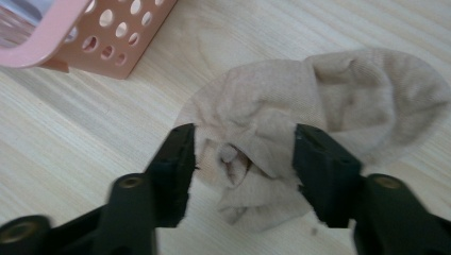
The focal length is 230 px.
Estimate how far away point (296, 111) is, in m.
0.147
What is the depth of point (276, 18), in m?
0.159
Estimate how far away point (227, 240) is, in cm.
16.6
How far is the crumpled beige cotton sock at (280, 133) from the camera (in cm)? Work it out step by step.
True size ≈ 15.2 cm
Edge pixels: (203, 181), (410, 55)
Size in pixels = √((410 − 203)² + (181 − 55)²) = 242 px
Distance = focal length × true size ÷ size in pixels = 230 × 15.2 ÷ 242 = 14.4 cm
